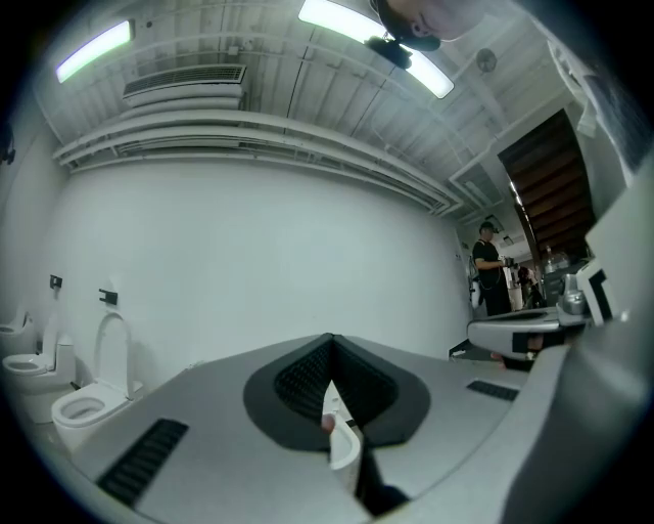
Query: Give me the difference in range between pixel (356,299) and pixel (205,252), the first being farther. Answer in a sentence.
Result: Along the depth axis, pixel (356,299) lies beyond pixel (205,252) by 1.1 ft.
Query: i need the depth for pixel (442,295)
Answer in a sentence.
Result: Pixel (442,295) lies at roughly 6.1 ft from the camera.
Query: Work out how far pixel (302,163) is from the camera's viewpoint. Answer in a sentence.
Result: The photo places pixel (302,163) at a depth of 4.7 ft.
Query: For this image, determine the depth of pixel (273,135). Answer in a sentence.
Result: Looking through the camera, pixel (273,135) is about 3.7 ft away.
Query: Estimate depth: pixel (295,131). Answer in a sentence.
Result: The photo places pixel (295,131) at a depth of 4.1 ft.
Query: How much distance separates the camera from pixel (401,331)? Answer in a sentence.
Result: Seen from the camera, pixel (401,331) lies at a depth of 4.7 ft.
